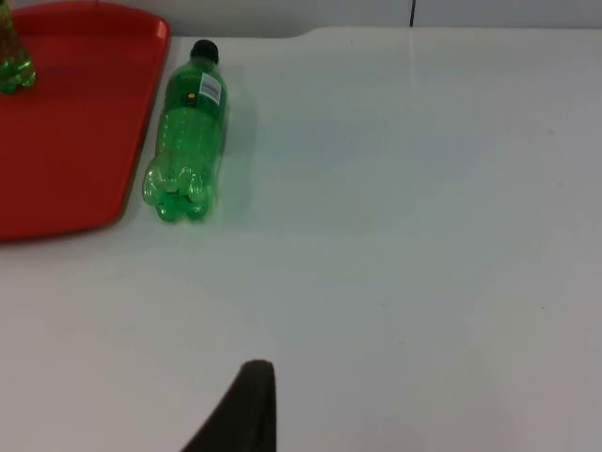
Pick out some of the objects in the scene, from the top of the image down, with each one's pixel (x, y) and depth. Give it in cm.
- red tray: [71, 142], 58.7 cm
- green plastic bottle: [180, 181], 48.8 cm

